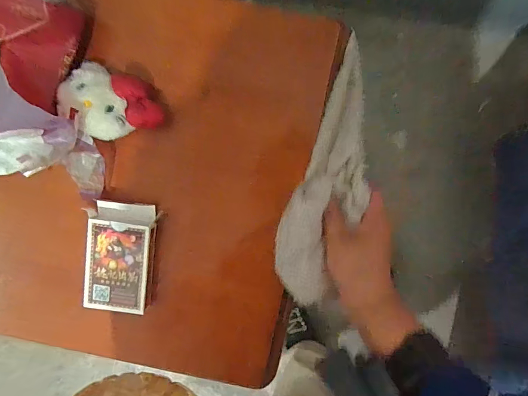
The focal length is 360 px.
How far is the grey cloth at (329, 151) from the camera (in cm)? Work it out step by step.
Endpoints: (359, 50), (275, 272)
Physical size ~ 21.6 cm
Size in pixels = sqrt((359 - 275)**2 + (272 - 50)**2) = 237 px
Depth = focal length * physical size / size in pixels = 360 * 21.6 / 237 = 32.8 cm
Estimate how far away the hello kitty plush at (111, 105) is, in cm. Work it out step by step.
Endpoints: (58, 87), (163, 123)
Physical size ~ 9.9 cm
Size in pixels = sqrt((163 - 58)**2 + (123 - 87)**2) = 111 px
Depth = focal length * physical size / size in pixels = 360 * 9.9 / 111 = 32.1 cm
